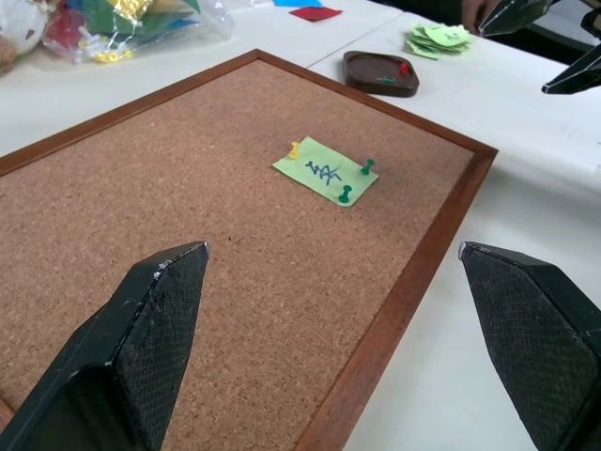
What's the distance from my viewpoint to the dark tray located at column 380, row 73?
approximately 44.2 centimeters
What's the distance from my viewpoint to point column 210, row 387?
approximately 17.9 centimeters
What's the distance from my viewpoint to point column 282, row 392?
approximately 18.2 centimeters
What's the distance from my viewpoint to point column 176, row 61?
approximately 42.5 centimeters
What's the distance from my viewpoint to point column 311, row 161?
approximately 30.7 centimeters
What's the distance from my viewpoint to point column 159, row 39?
approximately 43.4 centimeters
